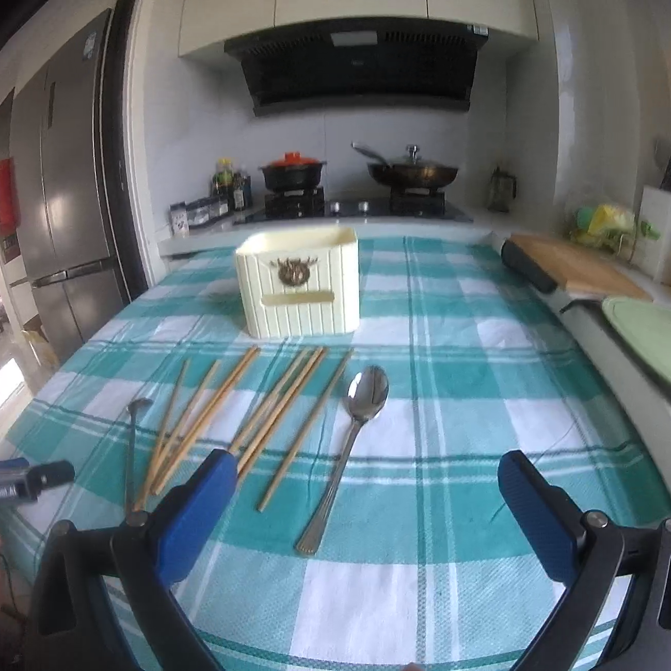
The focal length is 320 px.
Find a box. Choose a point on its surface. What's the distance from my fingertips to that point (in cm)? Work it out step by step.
Where the fingertips would meet: pixel (368, 444), depth ≈ 12.9 cm
Box: pixel (298, 275), depth ≈ 37.5 cm
Forward = object depth − fingertip depth = 37.5 − 12.9 = 24.6 cm
Right of the fingertips ≈ -8.5 cm
Down from the fingertips ≈ -13.6 cm
Total distance = √(forward² + right² + down²) = √(24.6² + (-8.5)² + (-13.6)²) = 29.4 cm
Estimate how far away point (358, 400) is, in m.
0.307
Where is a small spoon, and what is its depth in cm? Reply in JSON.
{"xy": [369, 387], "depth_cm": 31.3}
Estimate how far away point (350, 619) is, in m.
0.148
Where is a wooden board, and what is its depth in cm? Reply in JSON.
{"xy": [578, 269], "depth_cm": 46.3}
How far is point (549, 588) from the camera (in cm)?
15.0
